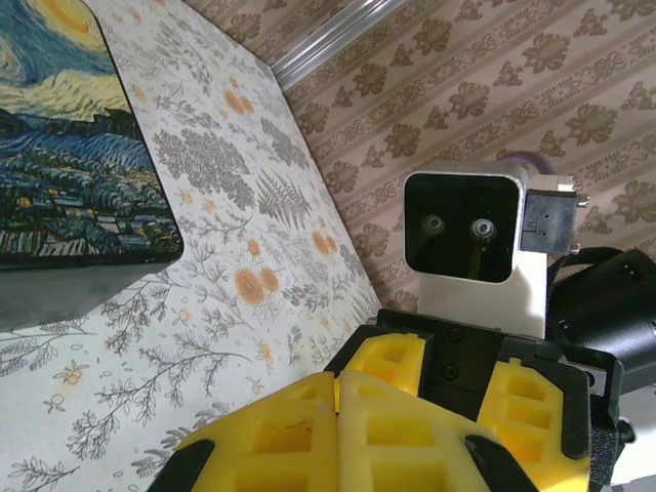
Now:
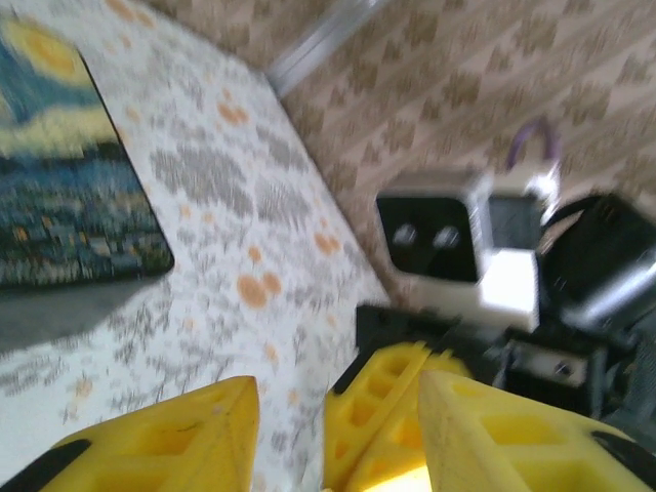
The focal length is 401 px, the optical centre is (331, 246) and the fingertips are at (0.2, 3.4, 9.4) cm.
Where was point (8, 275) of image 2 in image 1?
[8, 245]
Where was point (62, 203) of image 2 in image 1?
[69, 173]
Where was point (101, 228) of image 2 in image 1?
[110, 204]
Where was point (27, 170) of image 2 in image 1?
[34, 132]
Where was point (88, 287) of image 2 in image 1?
[92, 267]
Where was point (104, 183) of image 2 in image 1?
[114, 157]
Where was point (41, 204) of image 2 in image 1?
[48, 172]
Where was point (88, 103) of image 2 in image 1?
[101, 68]
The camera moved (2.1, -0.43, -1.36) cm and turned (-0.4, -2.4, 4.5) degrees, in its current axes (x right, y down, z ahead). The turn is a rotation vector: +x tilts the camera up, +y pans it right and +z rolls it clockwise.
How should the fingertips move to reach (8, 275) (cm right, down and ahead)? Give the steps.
In image 1: (8, 245)
Lens distortion: small
With the camera's turn undone = (8, 245) rotated by (0.4, 2.4, -4.5) degrees = (36, 266)
Disparity in x = 36 - 8 = 28 px
Pixels from centre = 36 - 331 = -295 px
Depth = (focal length * move right - pixels from centre * move ahead) / disparity = (401 * 2.1 - (-295) * (-1.36)) / 28 = (842.1 - 401.2) / 28 = 440.9 / 28 = 15.7 cm
Right of the camera ≈ -12.8 cm
Down from the camera ≈ 1.1 cm
From the fingertips = (right, down, depth) - fingertips = (-12.8, 1.1, 15.7) - (0.2, 3.4, 9.4) = (-13.0, -2.3, 6.3) cm
Between the fingers? no
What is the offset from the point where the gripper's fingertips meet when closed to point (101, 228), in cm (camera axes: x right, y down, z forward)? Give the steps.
In image 1: (110, 204)
Lens distortion: small
With the camera's turn undone = (110, 204) rotated by (0.4, 2.4, -4.5) degrees = (129, 219)
Disparity in x = 129 - 101 = 28 px
Pixels from centre = 129 - 331 = -202 px
Depth = (focal length * move right - pixels from centre * move ahead) / disparity = (401 * 2.1 - (-202) * (-1.36)) / 28 = (842.1 - 274.72) / 28 = 567.38 / 28 = 20.3 cm
Right of the camera = (x - centre x) * depth / focal length = (101 - 331) * 20.3 / 401 = -11.6 cm
Down from the camera = (y - centre y) * depth / focal length = (228 - 246) * 20.3 / 401 = -0.9 cm
From the fingertips = (right, down, depth) - fingertips = (-11.6, -0.9, 20.3) - (0.2, 3.4, 9.4) = (-11.8, -4.3, 10.9) cm
Between the fingers? no
